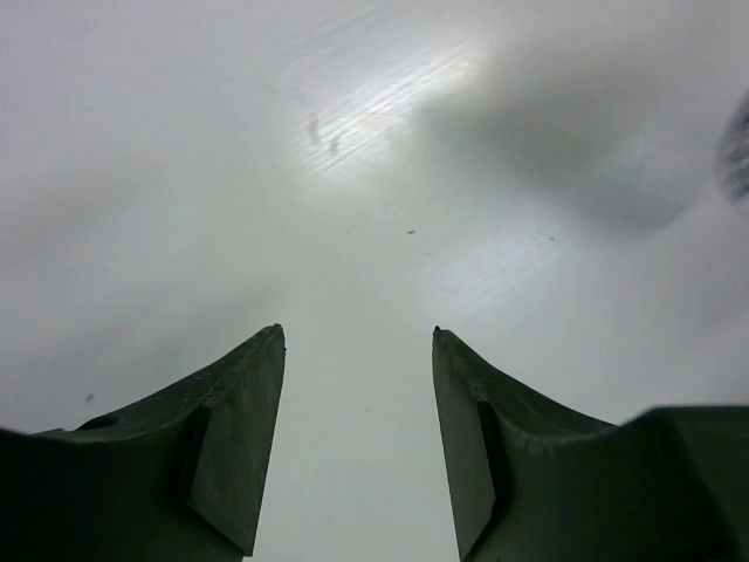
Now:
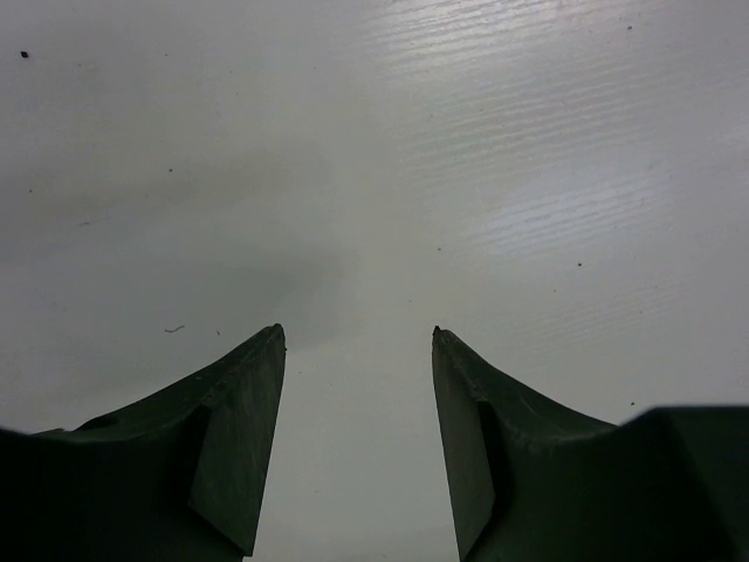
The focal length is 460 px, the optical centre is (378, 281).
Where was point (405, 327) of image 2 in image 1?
[365, 465]
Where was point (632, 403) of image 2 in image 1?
hidden
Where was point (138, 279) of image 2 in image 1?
hidden
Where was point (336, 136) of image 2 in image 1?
hidden
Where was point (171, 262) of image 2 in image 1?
hidden
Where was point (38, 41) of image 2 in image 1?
[96, 389]
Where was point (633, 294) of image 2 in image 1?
hidden
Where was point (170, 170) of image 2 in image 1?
hidden
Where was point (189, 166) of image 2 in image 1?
hidden
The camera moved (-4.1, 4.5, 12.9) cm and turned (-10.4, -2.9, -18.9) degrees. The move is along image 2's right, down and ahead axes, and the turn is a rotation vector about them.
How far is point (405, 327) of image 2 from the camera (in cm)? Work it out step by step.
Same point in image 1: (365, 465)
Lens distortion: small
Without the rotation = (365, 465) rotated by (10.4, 2.9, 18.9) degrees = (345, 365)
Disparity in x = 345 − 405 = -60 px
Pixels from centre = 345 − 378 = -33 px
Depth = (focal length × move right − pixels from centre × move ahead) ÷ disparity = (460 × (-4.1) − (-33) × 12.9) ÷ (-60) = (-1886 − (-425.7)) ÷ (-60) = -1460.3 ÷ (-60) = 24.3 cm
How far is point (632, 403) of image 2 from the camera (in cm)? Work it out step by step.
Same point in image 1: hidden, so can't triangulate
Estimated depth ≈ 29.8 cm
